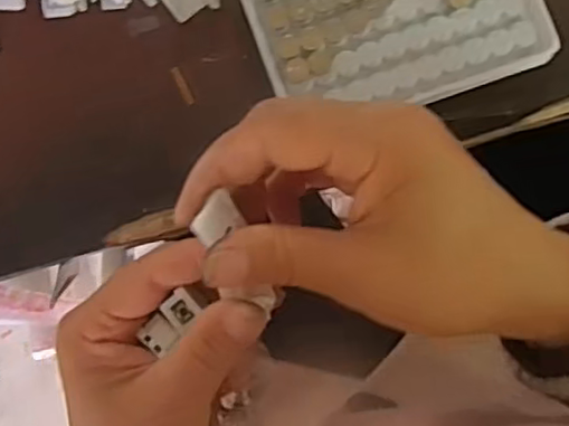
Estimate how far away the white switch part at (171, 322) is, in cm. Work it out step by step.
Edges: (197, 290), (146, 350)
Actual size ≈ 3.1 cm
Apparent size = √((197 − 146)² + (350 − 290)²) = 79 px
Focal length ≈ 730 px
Distance = focal length × actual size / apparent size = 730 × 3.1 / 79 = 28.6 cm
